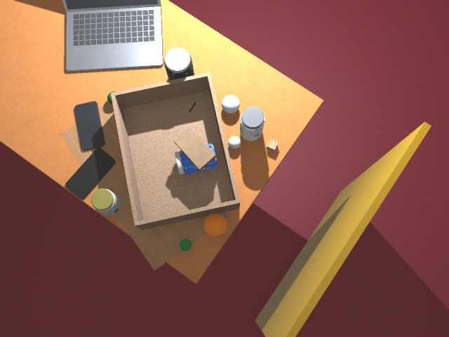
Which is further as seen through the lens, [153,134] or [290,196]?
[290,196]

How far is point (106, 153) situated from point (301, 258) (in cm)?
96.2

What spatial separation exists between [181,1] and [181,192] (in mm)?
1419

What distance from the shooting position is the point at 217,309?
230.9 centimetres

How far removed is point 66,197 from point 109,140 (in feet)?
3.058

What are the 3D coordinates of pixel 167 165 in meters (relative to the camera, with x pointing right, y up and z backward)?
(-0.176, 0.010, -1.586)

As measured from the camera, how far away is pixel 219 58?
5.462 ft

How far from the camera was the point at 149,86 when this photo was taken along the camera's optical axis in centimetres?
151.8

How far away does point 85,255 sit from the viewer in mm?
2367

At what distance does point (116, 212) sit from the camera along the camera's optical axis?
1544 millimetres

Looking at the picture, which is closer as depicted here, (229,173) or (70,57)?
(229,173)

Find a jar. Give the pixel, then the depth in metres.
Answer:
(252, 123), 1.476 metres

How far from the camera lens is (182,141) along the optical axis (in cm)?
150.1

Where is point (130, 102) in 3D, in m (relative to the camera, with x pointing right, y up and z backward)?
(-0.291, 0.204, -1.588)

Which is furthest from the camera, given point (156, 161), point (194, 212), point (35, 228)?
point (35, 228)

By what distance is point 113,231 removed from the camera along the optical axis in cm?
239.0

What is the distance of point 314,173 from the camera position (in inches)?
96.00

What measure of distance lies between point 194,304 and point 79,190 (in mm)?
974
